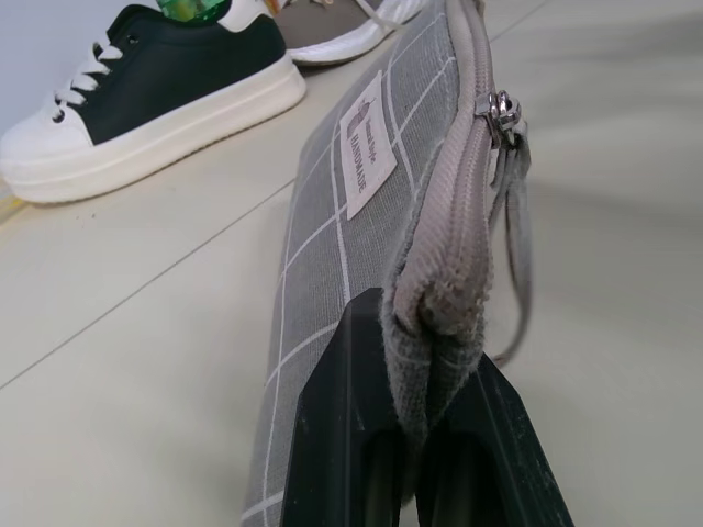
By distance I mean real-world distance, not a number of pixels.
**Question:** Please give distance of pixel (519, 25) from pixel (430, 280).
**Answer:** The distance is about 43.0 cm.

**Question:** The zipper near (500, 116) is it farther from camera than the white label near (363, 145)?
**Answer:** no

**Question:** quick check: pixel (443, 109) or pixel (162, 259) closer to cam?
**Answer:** The closer one is pixel (443, 109).

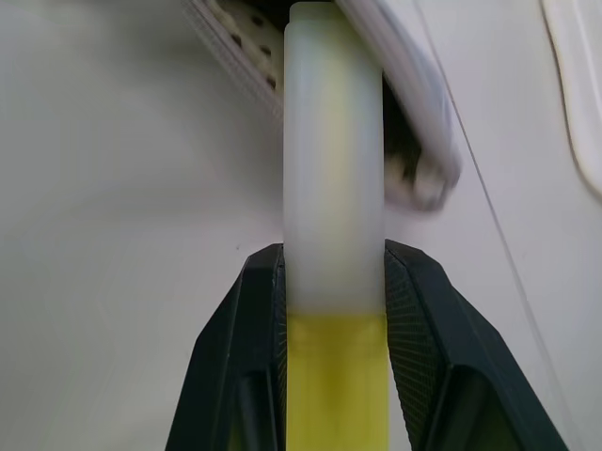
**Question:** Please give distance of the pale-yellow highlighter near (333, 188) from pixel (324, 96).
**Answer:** The distance is about 2.2 cm.

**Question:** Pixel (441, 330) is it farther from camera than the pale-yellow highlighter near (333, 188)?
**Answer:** no

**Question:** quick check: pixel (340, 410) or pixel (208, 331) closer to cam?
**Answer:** The closer one is pixel (208, 331).

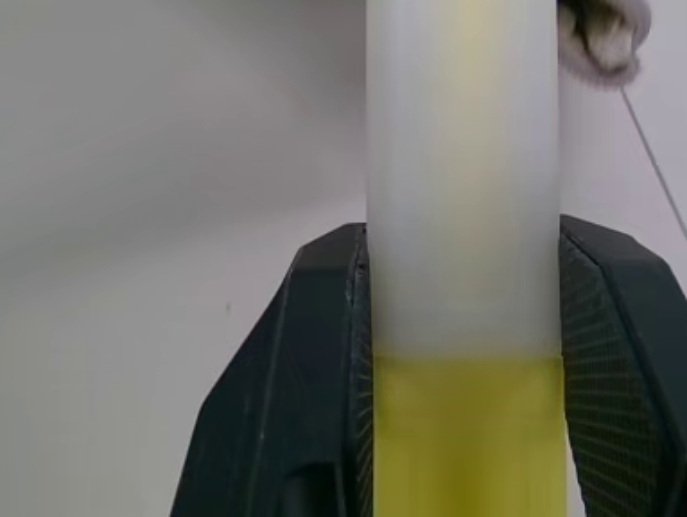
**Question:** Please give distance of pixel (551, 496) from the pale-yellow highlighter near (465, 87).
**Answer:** The distance is about 5.1 cm.

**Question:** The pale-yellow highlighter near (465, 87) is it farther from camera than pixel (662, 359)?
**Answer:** yes

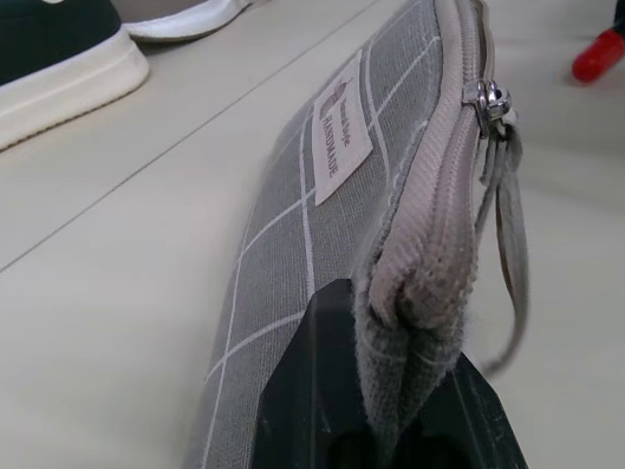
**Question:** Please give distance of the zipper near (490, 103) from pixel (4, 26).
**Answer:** The distance is about 34.5 cm.

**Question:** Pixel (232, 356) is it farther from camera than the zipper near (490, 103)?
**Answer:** yes

